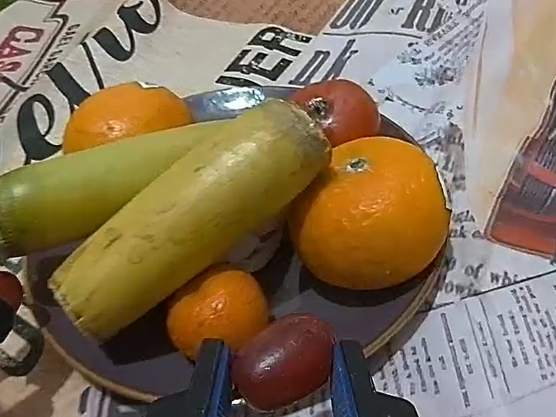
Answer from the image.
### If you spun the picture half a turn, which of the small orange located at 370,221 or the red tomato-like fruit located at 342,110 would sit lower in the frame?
The red tomato-like fruit.

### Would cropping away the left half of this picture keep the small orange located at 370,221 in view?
Yes.

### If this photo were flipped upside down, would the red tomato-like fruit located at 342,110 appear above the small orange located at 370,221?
No.

